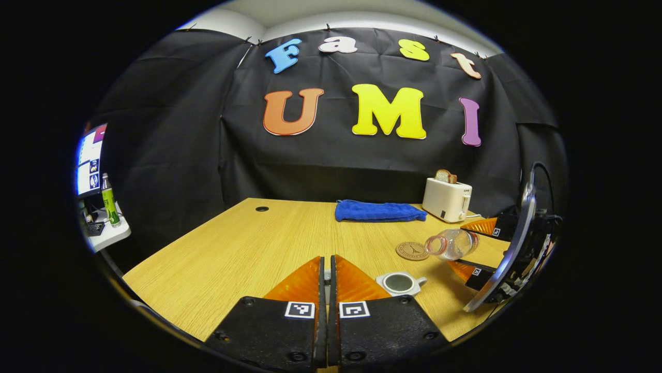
distance camera to the folded blue towel @ (380, 212): 22 in
depth reading for the white teapot @ (401, 283): 7 in
the wooden table @ (232, 248) camera range: 12 in
depth at the white toaster @ (447, 199): 19 in
